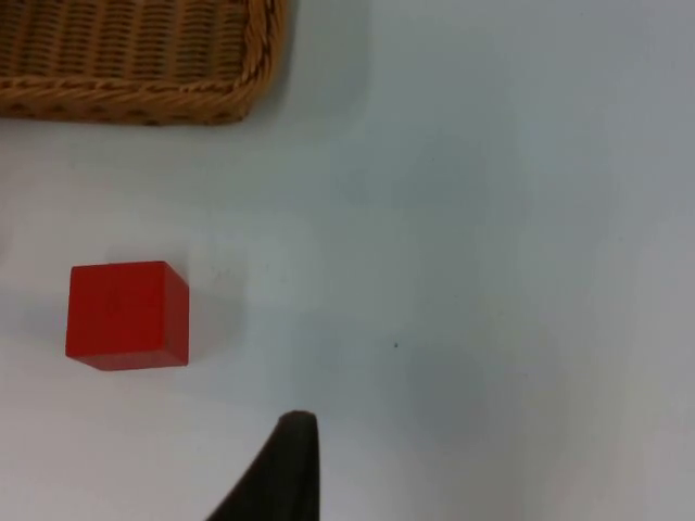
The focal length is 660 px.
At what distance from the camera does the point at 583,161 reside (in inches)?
16.39

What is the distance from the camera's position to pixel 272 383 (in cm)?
37.7

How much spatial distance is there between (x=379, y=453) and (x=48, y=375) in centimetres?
19.4

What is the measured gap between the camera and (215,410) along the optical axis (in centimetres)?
37.3

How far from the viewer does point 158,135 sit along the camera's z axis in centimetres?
43.1

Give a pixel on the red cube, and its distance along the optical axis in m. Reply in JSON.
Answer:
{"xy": [126, 315], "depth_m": 0.340}

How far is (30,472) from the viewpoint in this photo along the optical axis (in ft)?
1.200

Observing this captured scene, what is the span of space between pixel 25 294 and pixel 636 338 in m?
0.358

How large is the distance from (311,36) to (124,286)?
220 millimetres

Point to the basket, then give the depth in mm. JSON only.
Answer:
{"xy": [142, 60], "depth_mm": 439}

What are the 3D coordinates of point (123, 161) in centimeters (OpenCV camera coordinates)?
(-14.2, -7.6, 42.5)

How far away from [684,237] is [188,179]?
305mm

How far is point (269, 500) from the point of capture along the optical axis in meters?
0.084

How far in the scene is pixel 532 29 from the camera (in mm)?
449

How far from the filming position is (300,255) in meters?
0.402

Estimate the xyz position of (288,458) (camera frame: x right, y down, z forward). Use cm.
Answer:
(-0.8, 2.6, 9.5)

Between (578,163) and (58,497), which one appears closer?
(58,497)

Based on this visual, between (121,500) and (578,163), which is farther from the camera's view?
(578,163)
